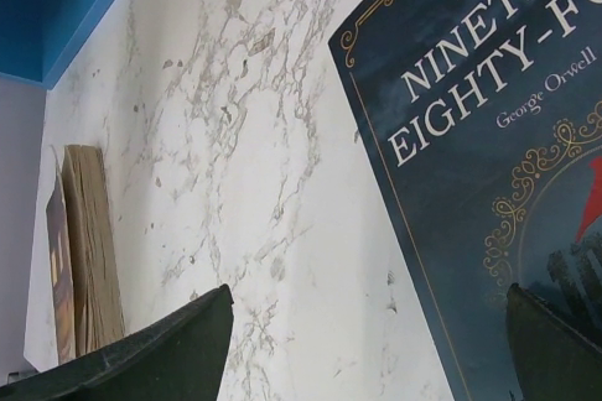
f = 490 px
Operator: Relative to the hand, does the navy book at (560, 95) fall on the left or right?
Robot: I'd say right.
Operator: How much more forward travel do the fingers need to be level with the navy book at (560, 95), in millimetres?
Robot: 45 mm or so.
